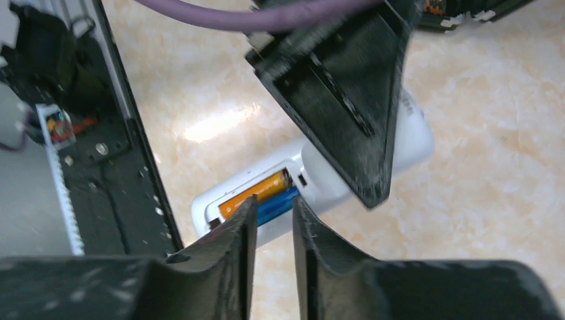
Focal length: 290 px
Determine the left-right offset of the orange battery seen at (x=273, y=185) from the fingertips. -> About 0.1 cm to the left.
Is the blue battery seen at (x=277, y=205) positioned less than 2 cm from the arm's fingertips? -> Yep
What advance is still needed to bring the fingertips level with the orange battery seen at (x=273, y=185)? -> Around 0.9 cm to go.
